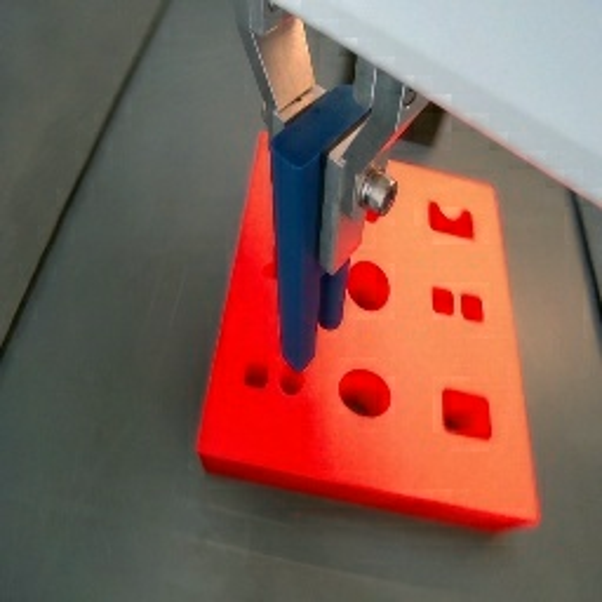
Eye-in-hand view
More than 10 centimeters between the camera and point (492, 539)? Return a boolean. true
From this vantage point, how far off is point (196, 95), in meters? 0.431
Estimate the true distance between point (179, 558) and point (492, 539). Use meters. 0.233
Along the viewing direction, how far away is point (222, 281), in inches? 13.4
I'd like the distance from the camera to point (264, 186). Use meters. 0.323
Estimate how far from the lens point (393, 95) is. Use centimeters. 9.5
